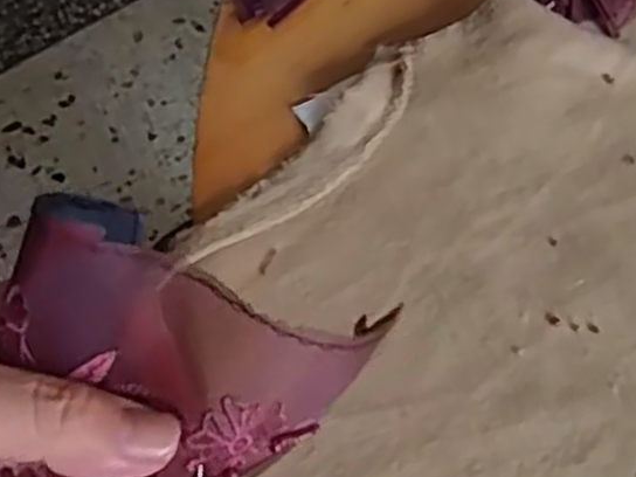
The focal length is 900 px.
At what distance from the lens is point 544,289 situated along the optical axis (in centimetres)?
38.6

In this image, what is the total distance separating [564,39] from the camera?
424 millimetres

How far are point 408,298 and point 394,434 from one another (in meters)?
0.057

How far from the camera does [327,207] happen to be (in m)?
0.396

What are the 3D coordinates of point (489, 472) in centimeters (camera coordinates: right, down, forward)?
(6.5, 8.9, 35.4)

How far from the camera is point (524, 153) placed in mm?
410

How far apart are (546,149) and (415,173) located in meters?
0.062

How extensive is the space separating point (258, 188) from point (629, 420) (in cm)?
17.8

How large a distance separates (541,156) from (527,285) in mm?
63

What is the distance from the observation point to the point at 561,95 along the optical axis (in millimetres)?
418

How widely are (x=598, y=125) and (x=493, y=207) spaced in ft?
0.217

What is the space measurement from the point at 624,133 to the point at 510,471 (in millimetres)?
165

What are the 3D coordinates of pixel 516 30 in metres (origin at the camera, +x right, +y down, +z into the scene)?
(0.094, -0.099, 0.423)

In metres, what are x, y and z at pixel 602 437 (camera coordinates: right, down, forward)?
(0.110, 0.077, 0.360)

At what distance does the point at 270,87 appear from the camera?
16.73 inches

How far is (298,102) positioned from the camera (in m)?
0.424

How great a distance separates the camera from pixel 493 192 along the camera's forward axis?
403mm

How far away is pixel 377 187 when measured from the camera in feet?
1.316
